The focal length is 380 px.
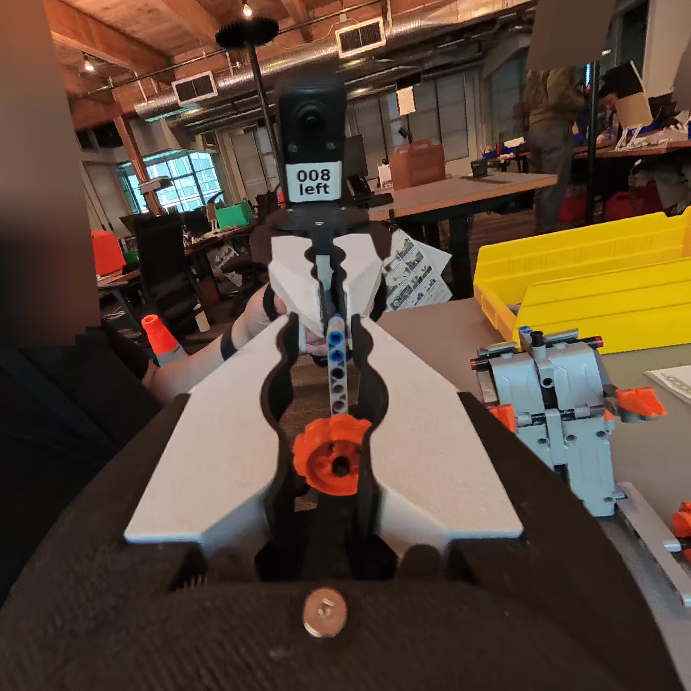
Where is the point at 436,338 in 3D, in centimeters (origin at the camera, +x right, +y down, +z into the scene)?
(13.4, -1.2, 56.6)

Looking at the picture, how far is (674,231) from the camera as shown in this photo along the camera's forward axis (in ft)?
1.801

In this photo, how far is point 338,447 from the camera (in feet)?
0.467

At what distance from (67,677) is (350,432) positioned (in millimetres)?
105

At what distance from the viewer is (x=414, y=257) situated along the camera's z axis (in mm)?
1651

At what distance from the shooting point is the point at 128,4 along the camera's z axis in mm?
4530

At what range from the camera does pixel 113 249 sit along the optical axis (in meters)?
2.656

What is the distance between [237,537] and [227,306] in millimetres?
4068

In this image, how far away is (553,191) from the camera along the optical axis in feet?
10.803

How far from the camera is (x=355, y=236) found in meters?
0.243

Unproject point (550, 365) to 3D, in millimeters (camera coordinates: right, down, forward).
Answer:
(120, 11, 226)

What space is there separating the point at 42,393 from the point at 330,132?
25.5 cm

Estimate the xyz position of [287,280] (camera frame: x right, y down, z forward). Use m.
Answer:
(-0.030, -0.034, 0.192)

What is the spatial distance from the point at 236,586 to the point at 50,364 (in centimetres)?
28.0

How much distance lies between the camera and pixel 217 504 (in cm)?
6.7

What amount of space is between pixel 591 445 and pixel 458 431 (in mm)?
201

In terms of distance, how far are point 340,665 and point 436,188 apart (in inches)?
90.31

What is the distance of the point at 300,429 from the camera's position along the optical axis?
1456mm
